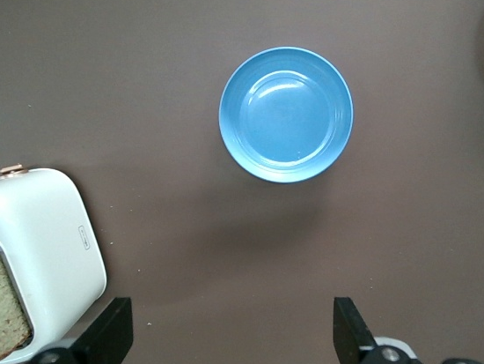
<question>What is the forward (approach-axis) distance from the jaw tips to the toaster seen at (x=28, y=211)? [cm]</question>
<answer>25.6 centimeters</answer>
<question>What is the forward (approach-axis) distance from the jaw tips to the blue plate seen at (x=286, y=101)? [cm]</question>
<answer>36.9 centimeters</answer>
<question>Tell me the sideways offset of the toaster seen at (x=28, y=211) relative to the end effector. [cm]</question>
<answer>left 27.2 centimeters</answer>
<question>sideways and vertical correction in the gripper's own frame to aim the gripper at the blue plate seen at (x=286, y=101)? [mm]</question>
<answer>right 56 millimeters / up 140 millimeters</answer>
